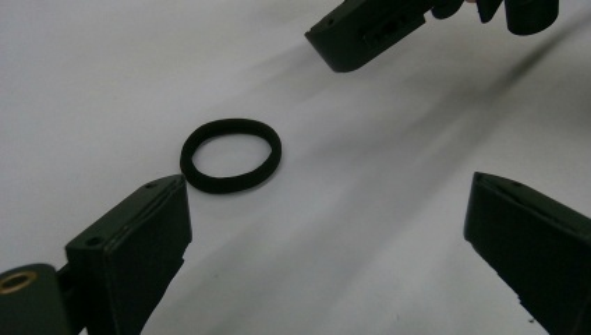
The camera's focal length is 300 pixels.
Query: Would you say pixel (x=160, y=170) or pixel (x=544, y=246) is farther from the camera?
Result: pixel (x=160, y=170)
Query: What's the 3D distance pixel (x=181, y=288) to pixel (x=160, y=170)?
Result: 2.2 inches
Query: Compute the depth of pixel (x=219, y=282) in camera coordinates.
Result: 4.6 inches
